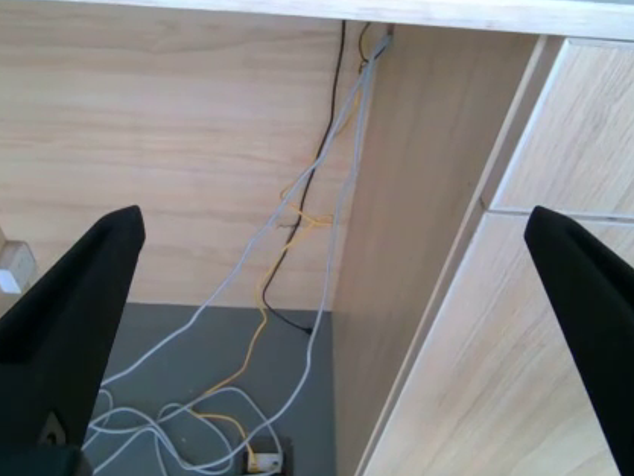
In camera coordinates, the spot at x=98, y=134 has a depth of 89.5 cm.
When the spot at x=250, y=289 and the spot at x=531, y=318 are compared by camera distance, the farther is the spot at x=250, y=289.
In the comparison between the spot at x=333, y=87 and the spot at x=79, y=222, the closer to the camera is the spot at x=333, y=87.
